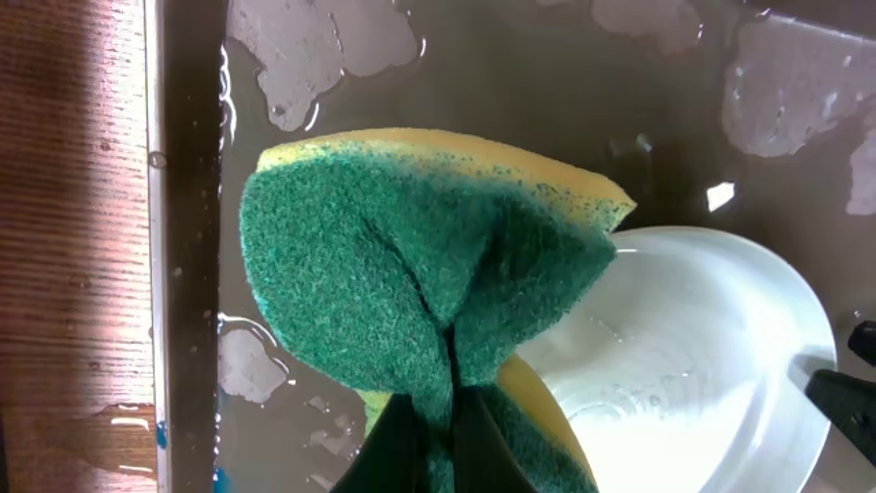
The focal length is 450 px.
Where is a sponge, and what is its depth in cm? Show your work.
Location: (424, 233)
Edge pixels: (247, 276), (556, 320)
Size in the image = sqrt((556 - 247)**2 + (320 - 276)**2) = 312 px
Actual size ~ 6.0 cm
Depth = focal length * actual size / size in the image = 450 * 6.0 / 312 = 8.7 cm
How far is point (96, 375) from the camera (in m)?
0.137
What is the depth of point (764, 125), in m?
0.152
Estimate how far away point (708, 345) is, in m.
0.173
